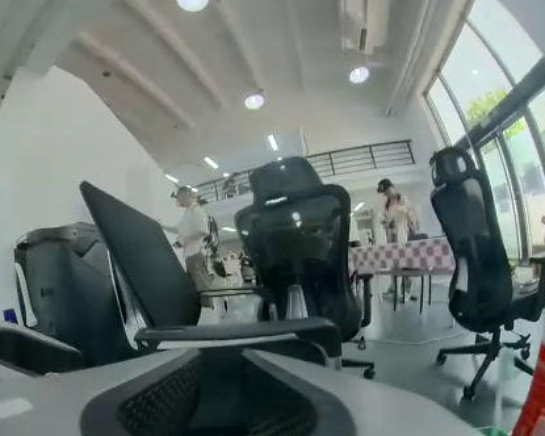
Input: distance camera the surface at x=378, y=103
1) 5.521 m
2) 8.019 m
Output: 1
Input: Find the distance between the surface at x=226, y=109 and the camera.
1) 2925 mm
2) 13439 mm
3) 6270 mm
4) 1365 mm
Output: 3
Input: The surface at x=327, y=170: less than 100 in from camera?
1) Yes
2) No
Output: 2
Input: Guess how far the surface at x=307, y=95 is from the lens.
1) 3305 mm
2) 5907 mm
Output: 2
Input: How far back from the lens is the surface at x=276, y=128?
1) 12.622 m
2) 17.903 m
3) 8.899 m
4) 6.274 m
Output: 4
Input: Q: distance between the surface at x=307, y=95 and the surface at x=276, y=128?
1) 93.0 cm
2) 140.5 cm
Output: 2
